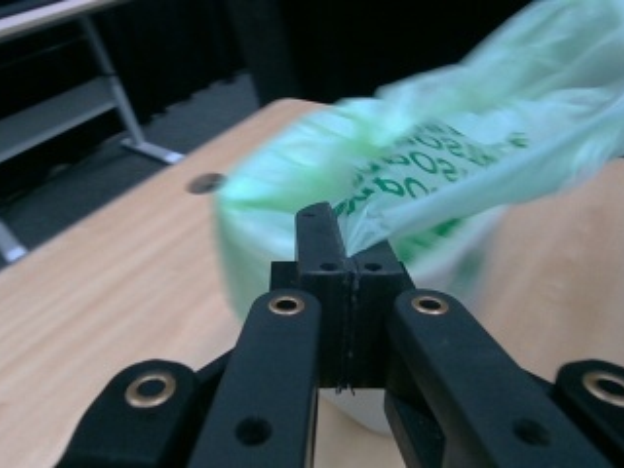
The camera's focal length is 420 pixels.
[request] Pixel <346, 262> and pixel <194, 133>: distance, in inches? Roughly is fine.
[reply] I'd say 89 in.
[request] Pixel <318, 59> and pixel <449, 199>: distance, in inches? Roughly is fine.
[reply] I'd say 58 in.
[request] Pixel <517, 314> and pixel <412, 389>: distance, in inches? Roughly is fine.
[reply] I'd say 11 in.
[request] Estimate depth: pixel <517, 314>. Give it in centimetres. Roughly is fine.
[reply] 33 cm, roughly.
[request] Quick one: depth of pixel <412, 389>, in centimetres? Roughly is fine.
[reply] I'd say 8 cm.
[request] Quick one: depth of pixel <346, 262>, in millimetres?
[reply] Its depth is about 92 mm.
